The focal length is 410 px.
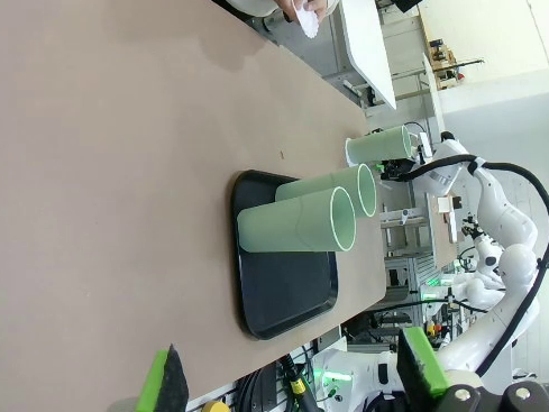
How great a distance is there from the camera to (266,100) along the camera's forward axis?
717 mm

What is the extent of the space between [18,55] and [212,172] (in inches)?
12.28

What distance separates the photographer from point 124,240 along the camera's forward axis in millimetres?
423

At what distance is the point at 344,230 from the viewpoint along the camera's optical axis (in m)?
0.564

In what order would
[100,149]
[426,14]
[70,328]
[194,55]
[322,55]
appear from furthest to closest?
[426,14] → [322,55] → [194,55] → [100,149] → [70,328]

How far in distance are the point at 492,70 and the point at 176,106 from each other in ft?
15.732

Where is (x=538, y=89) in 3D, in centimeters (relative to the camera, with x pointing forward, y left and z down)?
(327.4, -257.0, -113.3)

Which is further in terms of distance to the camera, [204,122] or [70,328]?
[204,122]

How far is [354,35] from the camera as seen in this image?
136.8 cm

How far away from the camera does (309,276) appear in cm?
77.0

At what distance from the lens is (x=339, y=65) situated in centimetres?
156.5

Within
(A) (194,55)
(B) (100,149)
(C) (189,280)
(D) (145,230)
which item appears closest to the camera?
(B) (100,149)

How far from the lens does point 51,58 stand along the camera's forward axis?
35.2 cm

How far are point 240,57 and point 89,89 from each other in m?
0.324

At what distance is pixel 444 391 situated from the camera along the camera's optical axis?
0.292 feet

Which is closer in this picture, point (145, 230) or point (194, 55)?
point (145, 230)

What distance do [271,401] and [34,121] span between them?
0.761 meters

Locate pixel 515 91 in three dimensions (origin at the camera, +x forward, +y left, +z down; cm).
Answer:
(341.2, -237.5, -112.4)

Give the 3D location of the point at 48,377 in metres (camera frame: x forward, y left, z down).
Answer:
(0.318, 0.213, 0.161)

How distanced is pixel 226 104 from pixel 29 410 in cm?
49.0

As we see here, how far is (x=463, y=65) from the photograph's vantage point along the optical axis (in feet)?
13.753

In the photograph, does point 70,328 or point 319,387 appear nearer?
point 70,328

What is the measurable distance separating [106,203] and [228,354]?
278 mm
